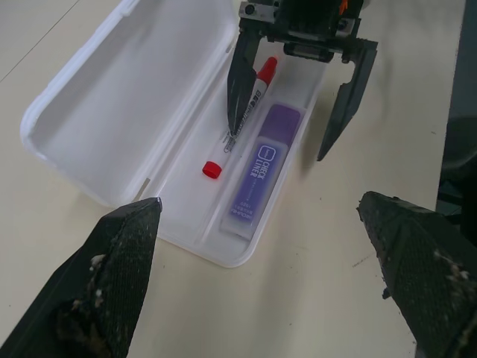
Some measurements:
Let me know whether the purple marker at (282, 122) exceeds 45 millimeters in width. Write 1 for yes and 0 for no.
0
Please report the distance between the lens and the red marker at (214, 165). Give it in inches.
approximately 8.9 inches
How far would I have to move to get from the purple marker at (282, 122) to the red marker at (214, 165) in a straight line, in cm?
approximately 6.2 centimeters
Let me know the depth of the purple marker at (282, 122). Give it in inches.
approximately 9.0 inches
